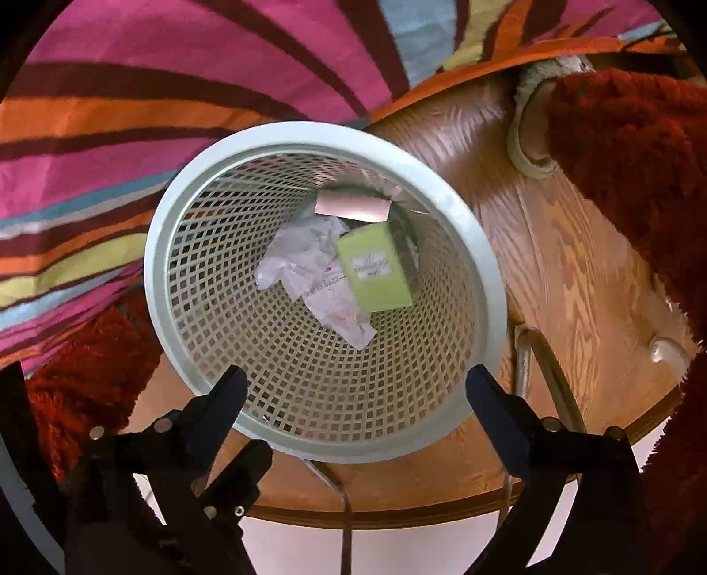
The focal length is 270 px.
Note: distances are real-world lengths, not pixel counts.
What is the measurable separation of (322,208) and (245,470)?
0.261 m

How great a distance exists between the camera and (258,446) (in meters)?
0.102

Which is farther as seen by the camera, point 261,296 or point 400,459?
point 400,459

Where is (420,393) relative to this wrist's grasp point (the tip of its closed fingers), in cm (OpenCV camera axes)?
(5.0, 4.7, 7.7)

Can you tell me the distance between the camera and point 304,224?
28.3 cm

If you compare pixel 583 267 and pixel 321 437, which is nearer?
pixel 321 437

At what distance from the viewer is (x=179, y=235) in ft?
0.509

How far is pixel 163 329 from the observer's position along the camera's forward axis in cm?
17.3

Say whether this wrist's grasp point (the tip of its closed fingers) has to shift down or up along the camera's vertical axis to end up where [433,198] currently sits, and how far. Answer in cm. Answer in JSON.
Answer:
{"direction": "up", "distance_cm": 7.6}

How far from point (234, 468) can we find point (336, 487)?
70.6 centimetres

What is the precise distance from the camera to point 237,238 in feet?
0.771

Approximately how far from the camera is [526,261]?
326 millimetres

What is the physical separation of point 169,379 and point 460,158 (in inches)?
32.31

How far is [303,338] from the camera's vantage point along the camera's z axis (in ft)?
1.024

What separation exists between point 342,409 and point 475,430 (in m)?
0.391

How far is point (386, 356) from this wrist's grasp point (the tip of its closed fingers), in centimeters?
15.1

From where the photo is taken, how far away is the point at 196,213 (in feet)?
0.509

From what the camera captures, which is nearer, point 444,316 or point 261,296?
point 444,316

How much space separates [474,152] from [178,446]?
1.217ft

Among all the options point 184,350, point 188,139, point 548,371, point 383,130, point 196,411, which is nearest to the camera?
point 196,411

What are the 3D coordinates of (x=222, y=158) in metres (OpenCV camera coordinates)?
(-0.069, -0.067, 0.113)

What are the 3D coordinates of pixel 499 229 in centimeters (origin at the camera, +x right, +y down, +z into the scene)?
(18.7, -8.1, 31.7)

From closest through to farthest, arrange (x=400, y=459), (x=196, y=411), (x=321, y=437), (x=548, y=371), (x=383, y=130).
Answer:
1. (x=196, y=411)
2. (x=321, y=437)
3. (x=548, y=371)
4. (x=383, y=130)
5. (x=400, y=459)

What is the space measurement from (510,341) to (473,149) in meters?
0.289

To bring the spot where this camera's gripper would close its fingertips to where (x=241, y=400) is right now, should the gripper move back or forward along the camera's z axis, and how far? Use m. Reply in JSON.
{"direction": "back", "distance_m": 0.028}

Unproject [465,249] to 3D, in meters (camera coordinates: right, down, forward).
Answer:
(0.049, -0.019, 0.117)

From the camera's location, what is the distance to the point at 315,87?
0.353 ft
